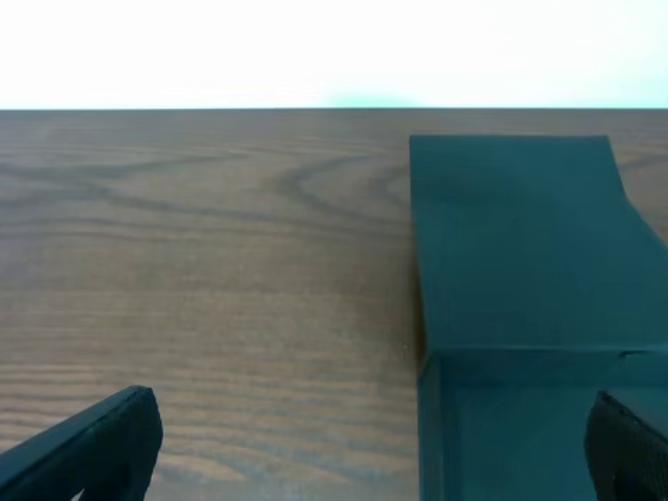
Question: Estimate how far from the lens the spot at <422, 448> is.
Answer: I'd say 32.5 cm.

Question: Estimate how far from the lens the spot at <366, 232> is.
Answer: I'd say 42.0 cm.

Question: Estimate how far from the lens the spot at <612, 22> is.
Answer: I'd say 40.5 cm.

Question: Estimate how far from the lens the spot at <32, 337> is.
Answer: I'd say 39.8 cm.

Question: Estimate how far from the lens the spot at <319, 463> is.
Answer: I'd say 33.2 cm.

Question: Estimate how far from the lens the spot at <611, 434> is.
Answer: I'd say 8.3 cm.

